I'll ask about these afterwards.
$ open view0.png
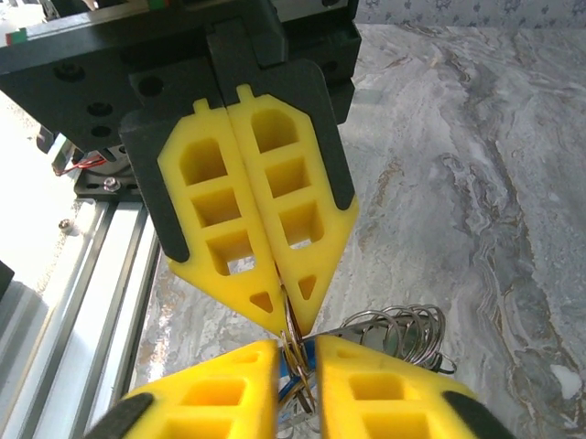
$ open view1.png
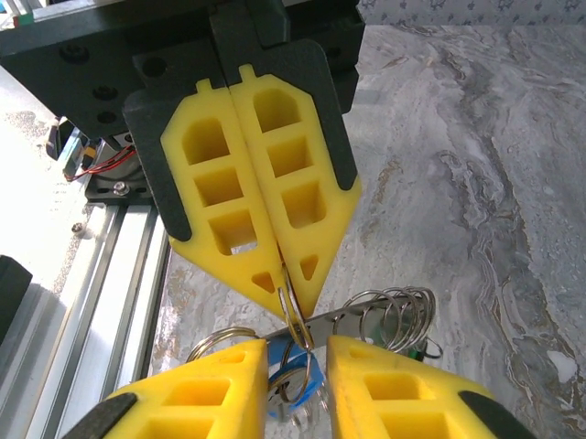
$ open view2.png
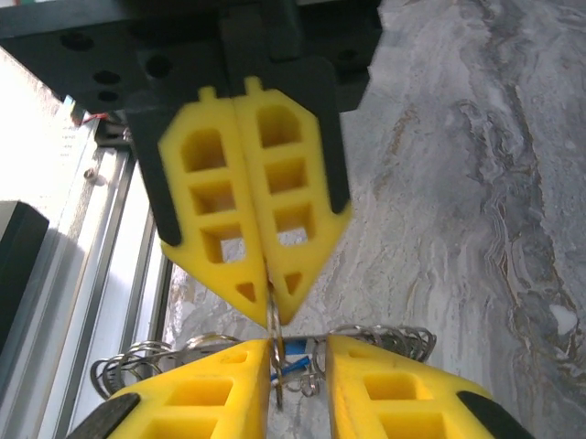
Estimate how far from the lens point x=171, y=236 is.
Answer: 0.090 metres
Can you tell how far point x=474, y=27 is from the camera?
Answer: 0.428 metres
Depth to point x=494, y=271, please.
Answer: 0.277 metres
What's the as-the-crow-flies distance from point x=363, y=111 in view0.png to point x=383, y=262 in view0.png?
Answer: 0.202 metres
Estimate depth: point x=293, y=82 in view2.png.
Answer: 0.087 metres
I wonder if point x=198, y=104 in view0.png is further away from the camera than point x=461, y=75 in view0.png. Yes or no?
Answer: no
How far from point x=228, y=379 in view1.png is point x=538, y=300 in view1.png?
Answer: 0.297 metres
